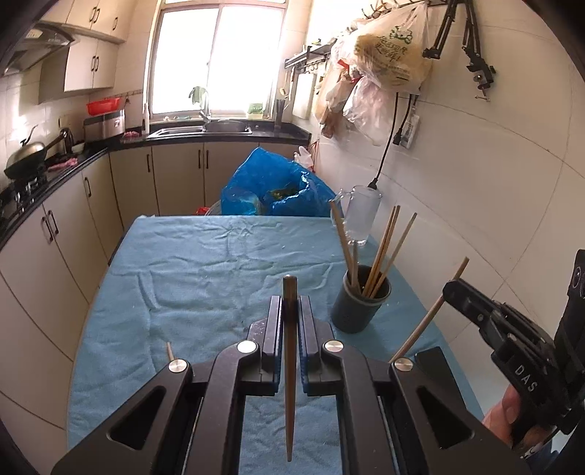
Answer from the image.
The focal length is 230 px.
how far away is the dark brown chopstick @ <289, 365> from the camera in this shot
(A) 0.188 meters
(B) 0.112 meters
B
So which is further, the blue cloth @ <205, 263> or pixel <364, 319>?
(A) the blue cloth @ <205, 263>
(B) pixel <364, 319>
A
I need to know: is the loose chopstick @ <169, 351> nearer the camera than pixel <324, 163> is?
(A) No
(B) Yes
B
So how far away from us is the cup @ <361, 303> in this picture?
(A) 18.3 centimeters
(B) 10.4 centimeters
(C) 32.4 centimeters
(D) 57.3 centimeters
C
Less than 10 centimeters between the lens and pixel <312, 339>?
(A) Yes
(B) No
A
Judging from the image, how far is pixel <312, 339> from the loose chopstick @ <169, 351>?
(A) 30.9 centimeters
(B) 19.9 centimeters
A
